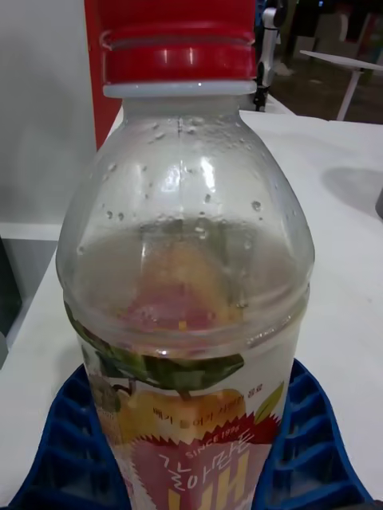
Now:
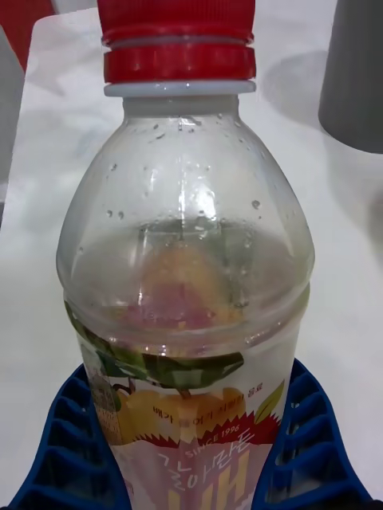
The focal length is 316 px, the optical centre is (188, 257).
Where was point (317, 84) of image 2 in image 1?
[372, 190]
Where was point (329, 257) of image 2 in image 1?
out of view
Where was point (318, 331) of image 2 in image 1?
out of view
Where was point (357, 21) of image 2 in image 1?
out of view
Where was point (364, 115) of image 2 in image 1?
out of view
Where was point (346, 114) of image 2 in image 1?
out of view
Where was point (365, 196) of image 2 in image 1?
out of view
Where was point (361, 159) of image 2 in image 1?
out of view
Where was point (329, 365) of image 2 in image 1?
out of view
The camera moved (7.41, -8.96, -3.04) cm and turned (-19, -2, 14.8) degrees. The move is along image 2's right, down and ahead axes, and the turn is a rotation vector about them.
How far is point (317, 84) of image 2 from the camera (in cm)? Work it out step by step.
Same point in image 1: (372, 190)
Lens distortion: too large to triangulate
Depth by eye ≈ 46.8 cm
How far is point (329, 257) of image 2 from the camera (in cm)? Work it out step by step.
Same point in image 1: out of view, so can't triangulate
Depth by eye ≈ 30.5 cm
